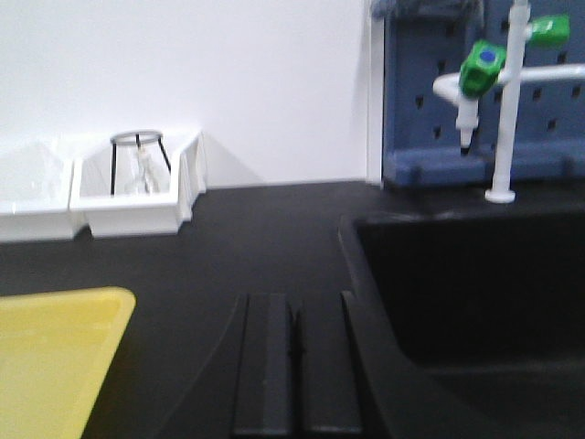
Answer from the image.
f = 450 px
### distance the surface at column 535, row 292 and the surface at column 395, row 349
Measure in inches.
Around 28.6 in.

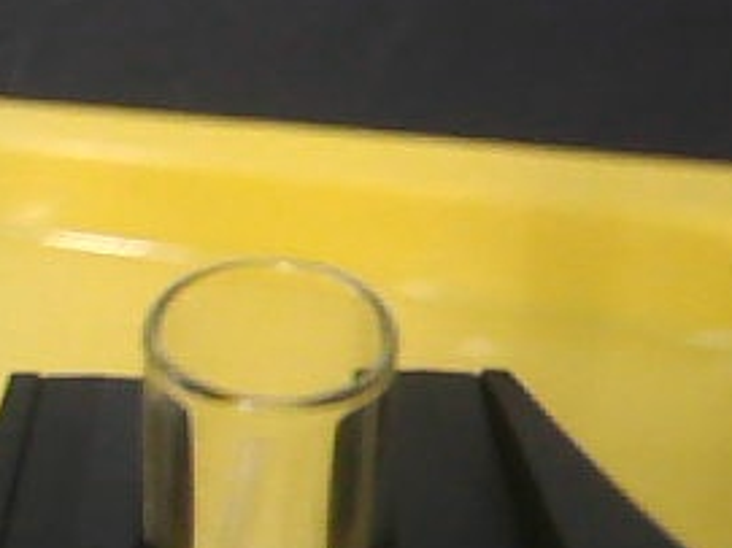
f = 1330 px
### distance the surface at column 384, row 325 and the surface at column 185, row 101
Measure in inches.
Around 10.7 in.

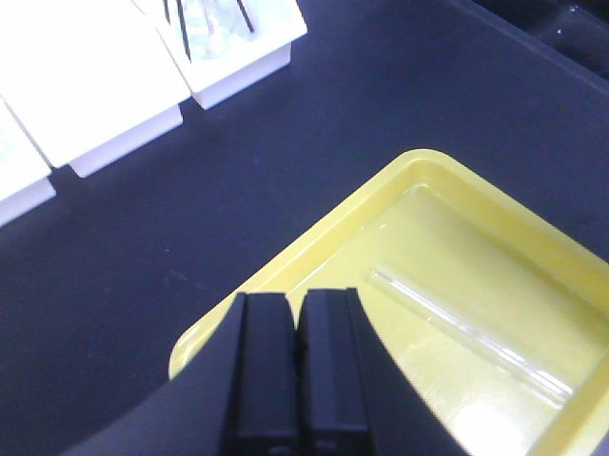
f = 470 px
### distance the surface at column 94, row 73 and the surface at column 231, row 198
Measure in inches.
Around 7.4 in.

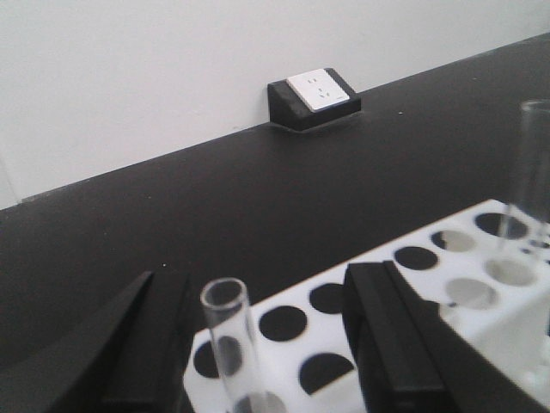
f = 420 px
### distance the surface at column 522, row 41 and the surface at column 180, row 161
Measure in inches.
Around 41.5 in.

